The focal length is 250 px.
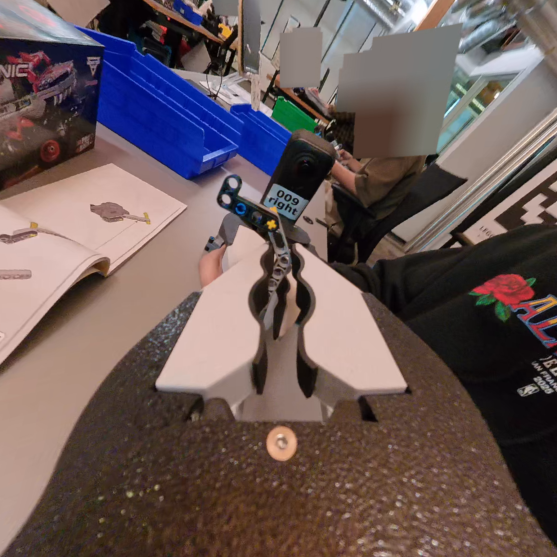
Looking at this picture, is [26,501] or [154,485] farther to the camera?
[26,501]

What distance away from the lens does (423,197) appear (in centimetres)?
110.5

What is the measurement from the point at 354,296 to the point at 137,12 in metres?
3.910

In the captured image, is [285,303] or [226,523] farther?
[285,303]

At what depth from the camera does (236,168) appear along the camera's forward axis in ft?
2.143

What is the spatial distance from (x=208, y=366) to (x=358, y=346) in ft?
0.144

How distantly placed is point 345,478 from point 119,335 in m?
0.251

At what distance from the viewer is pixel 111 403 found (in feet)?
0.204

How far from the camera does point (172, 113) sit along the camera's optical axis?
0.405 m

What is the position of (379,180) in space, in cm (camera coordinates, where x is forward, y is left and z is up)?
(97.1, -40.6, 39.3)

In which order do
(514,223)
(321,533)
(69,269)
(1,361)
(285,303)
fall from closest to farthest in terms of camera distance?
(321,533) → (285,303) → (1,361) → (69,269) → (514,223)

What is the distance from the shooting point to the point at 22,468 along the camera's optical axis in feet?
0.529

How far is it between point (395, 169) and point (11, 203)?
1.071 metres

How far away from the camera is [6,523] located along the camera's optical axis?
146 millimetres

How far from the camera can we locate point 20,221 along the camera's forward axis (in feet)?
0.729

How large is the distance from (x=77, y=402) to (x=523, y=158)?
14.370 ft

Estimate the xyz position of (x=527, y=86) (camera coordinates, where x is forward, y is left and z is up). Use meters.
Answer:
(2.768, -2.905, 2.243)

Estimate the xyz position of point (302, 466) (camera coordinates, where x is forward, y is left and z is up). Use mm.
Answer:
(48, -5, -35)

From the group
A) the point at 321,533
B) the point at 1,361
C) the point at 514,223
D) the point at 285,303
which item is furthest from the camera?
the point at 514,223

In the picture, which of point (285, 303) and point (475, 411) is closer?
point (475, 411)

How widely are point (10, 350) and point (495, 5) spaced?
4316mm

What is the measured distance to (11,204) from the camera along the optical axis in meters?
0.263

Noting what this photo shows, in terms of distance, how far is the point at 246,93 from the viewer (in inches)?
58.00
